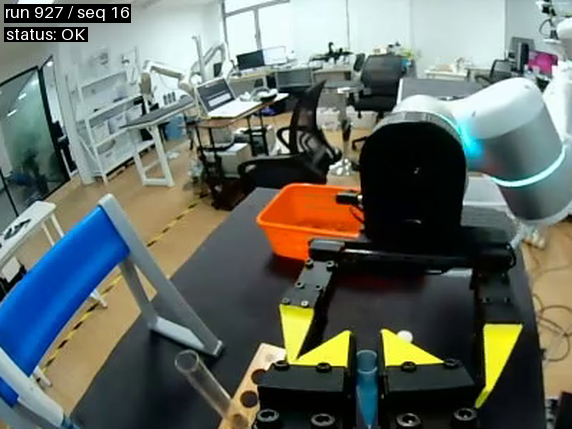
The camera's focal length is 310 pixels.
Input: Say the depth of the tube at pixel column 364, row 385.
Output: 0.10m from the camera.
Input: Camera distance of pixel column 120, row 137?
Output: Roughly 4.08m from the viewpoint.
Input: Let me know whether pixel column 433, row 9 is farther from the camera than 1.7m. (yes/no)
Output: yes
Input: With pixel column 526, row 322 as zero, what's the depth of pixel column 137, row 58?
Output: It's 3.72m deeper.
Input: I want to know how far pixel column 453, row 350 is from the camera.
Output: It's 0.35m away.
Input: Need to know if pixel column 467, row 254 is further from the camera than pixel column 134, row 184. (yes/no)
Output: no
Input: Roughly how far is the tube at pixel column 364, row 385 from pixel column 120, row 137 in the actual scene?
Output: approx 4.93m
